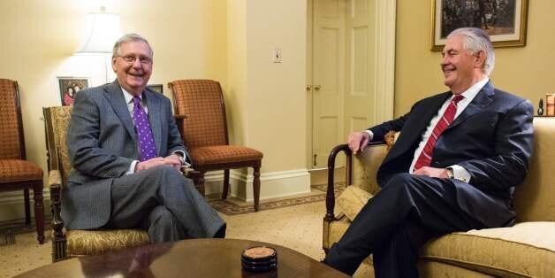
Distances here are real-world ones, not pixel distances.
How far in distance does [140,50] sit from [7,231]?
1.72 meters

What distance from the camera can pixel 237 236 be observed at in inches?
119

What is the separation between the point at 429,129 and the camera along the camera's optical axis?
2.29m

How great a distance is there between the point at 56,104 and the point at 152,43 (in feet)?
2.68

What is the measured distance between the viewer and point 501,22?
3.63 m

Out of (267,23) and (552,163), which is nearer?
(552,163)

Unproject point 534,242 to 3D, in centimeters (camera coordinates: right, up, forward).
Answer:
(83, -33, 161)

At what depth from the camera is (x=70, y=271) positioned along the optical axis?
1399 millimetres

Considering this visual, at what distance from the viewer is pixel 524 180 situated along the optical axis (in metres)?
2.02

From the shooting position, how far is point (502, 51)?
3.67 metres

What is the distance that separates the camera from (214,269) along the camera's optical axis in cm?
141

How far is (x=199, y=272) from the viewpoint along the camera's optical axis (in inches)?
54.6

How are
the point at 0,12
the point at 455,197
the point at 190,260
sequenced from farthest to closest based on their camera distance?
1. the point at 0,12
2. the point at 455,197
3. the point at 190,260

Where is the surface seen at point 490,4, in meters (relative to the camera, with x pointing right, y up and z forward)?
(1.59, 1.00, 3.70)

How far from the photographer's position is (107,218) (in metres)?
1.90

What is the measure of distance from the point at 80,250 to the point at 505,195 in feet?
5.35

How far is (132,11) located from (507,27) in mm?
2747

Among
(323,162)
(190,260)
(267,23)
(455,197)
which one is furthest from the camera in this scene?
(323,162)

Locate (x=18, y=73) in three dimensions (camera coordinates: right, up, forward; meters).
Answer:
(-1.73, 0.44, 3.30)

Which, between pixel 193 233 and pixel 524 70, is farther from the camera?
pixel 524 70

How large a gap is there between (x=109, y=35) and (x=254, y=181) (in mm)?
1382

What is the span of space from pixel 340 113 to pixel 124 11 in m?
2.50

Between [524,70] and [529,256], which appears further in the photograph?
[524,70]
